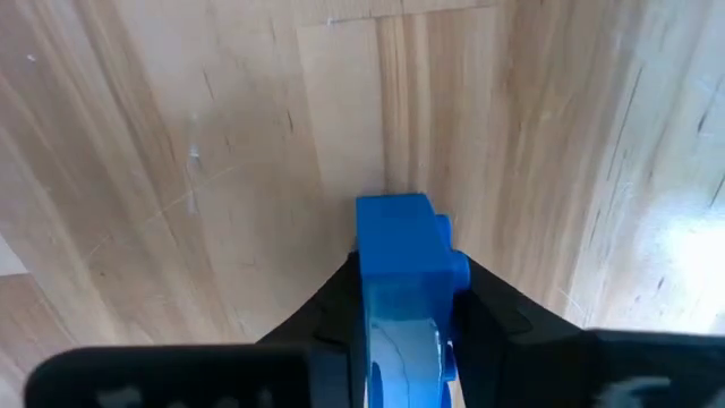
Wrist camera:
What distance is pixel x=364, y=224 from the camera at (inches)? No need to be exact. 3
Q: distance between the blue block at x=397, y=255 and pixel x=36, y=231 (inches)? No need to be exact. 4
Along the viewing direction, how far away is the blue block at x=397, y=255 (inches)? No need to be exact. 3
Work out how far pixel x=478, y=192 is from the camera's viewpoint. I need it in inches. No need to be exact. 4
